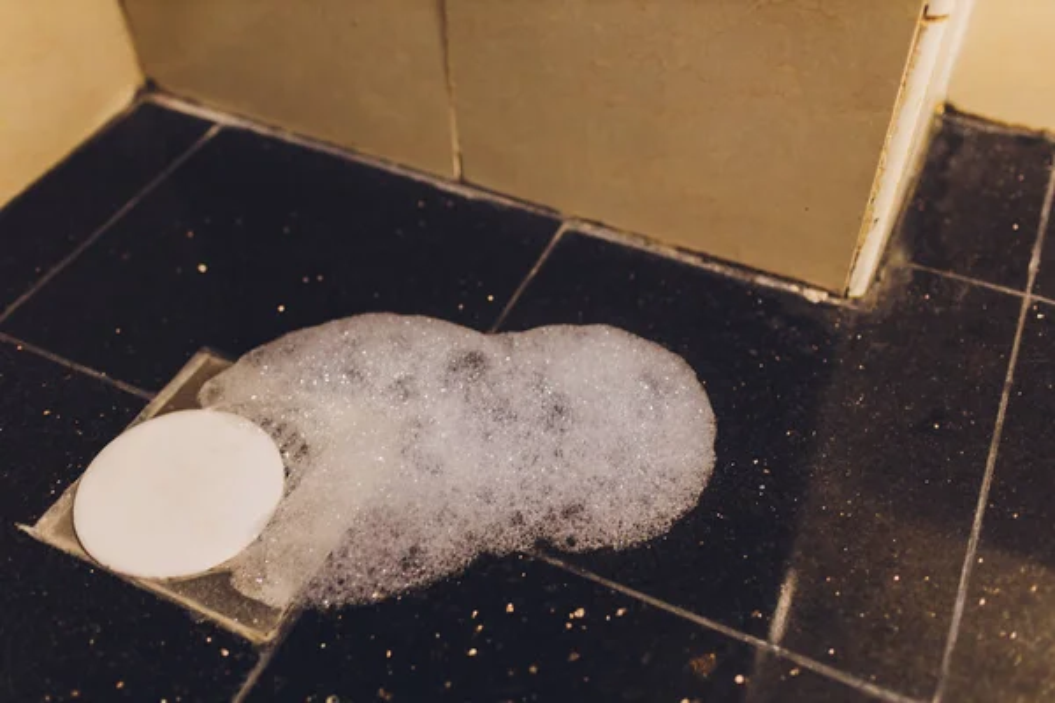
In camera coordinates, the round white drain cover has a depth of 78.6 cm.
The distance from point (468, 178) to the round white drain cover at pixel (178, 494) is 27.8 cm.
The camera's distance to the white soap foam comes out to 80.5 cm.
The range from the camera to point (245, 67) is 97.0 cm.
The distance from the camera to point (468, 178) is 95.0 cm.
